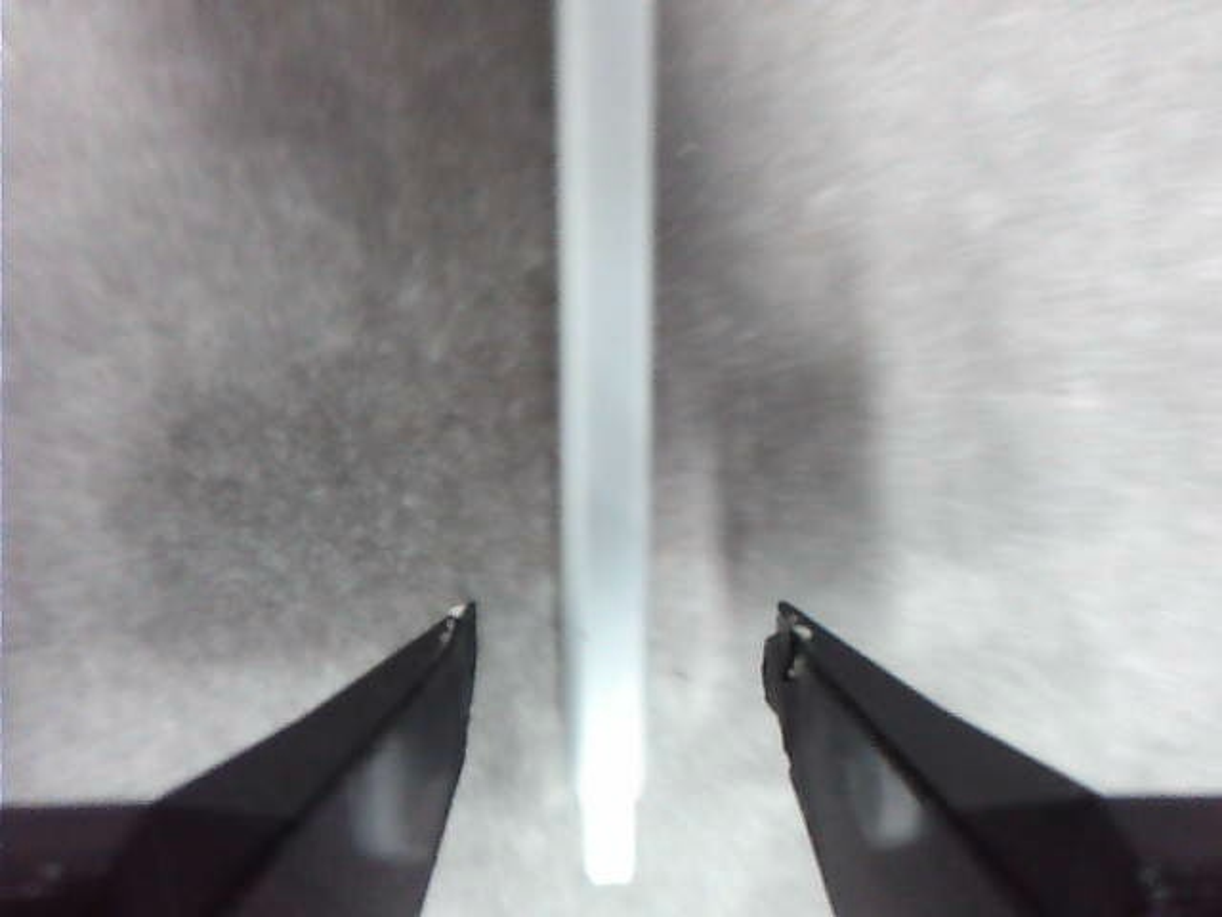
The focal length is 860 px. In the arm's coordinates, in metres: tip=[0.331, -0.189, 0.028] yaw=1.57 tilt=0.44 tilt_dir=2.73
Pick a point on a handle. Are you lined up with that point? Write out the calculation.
Handle: at (606, 480)
Where the gripper would land: (621, 632)
Offset right in the image: about -0.002 m
Offset up in the image: about 0.024 m
Image right, in the arm's axes = (cos(yaw), sin(yaw)) = (cos(1.57), sin(1.57)) = (0.001, 1.000)
Image up, in the arm's axes = (-sin(yaw), cos(yaw)) = (-1.000, 0.001)
Move = offset right * image right + offset up * image up = -0.002 * (0.001, 1.000) + 0.024 * (-1.000, 0.001) = (-0.024, -0.002) m
Target = tip + move = (0.331, -0.189) + (-0.024, -0.002) = (0.307, -0.191) m
Length of the move = sqrt((-0.024)^2 + (-0.002)^2) = 0.024 m
Lined up (within 0.02 m)? 0.024 >= 0.02, so no
